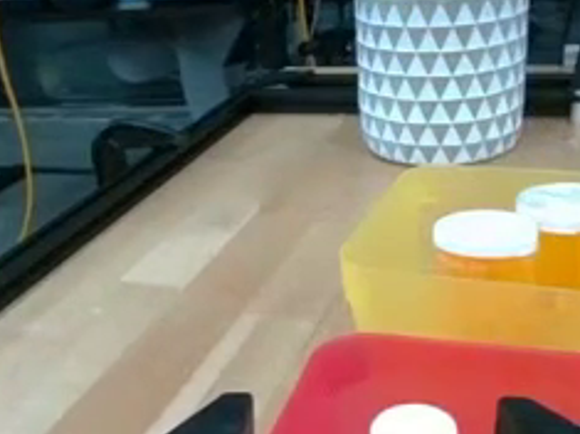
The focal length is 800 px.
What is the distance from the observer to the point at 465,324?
32.5 centimetres

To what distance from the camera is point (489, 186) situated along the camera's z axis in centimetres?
42.2

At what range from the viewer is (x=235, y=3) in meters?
1.99

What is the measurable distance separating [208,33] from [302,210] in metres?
1.75

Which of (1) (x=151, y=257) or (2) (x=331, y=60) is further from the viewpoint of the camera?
(2) (x=331, y=60)

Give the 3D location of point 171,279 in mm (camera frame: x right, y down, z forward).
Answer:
(-73, 39, 492)

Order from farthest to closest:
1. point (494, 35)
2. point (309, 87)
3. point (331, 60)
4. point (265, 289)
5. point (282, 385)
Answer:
point (331, 60) > point (309, 87) > point (494, 35) > point (265, 289) > point (282, 385)

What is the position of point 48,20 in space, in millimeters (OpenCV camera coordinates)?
(-637, -512, 2178)

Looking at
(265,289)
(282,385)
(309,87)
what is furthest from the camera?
(309,87)

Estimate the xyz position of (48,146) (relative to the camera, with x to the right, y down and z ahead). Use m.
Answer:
(-1.018, -0.290, 3.434)

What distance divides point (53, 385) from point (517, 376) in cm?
23.6

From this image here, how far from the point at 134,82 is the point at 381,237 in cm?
336.3

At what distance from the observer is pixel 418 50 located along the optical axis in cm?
59.3

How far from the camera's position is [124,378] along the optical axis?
39.7cm

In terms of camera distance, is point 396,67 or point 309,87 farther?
point 309,87

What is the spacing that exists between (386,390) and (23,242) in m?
0.32

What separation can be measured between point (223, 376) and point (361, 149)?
0.33 meters

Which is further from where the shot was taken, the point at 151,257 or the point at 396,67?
the point at 396,67

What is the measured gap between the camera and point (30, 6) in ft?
7.12

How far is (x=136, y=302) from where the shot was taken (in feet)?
1.54

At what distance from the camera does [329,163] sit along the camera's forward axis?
0.66 meters

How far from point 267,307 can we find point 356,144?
10.78 inches

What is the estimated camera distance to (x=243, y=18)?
207.8 cm
